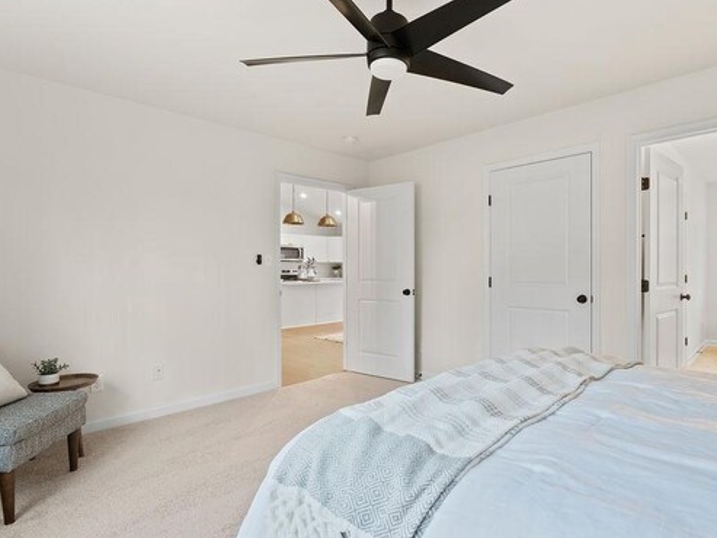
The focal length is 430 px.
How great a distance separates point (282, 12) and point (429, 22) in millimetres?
870

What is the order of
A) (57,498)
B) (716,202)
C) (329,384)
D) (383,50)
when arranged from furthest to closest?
1. (716,202)
2. (329,384)
3. (57,498)
4. (383,50)

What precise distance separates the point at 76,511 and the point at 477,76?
2.77 metres

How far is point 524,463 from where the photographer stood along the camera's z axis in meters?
0.90

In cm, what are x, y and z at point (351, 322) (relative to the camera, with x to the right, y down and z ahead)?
(-7, 59, 475)

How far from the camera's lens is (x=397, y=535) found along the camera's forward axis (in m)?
0.78

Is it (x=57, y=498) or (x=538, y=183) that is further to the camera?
(x=538, y=183)

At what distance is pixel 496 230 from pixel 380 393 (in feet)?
5.95

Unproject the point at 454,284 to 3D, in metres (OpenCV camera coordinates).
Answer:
(0.93, 0.15, 4.02)

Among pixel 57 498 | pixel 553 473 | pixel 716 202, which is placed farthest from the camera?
pixel 716 202

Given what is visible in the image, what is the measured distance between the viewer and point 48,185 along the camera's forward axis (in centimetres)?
300

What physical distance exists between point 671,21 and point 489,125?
5.44ft

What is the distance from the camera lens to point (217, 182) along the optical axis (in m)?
3.73

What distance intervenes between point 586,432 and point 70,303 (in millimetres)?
3250

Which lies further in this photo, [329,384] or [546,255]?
[329,384]

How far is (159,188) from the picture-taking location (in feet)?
11.3

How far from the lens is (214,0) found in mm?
2051

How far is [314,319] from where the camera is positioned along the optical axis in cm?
845

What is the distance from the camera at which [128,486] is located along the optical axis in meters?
2.30

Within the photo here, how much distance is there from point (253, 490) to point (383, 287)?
256 centimetres

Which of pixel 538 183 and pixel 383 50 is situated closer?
pixel 383 50

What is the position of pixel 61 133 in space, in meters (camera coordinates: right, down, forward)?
(-1.99, -0.92, 3.04)

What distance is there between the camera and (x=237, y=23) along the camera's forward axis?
2.23 m
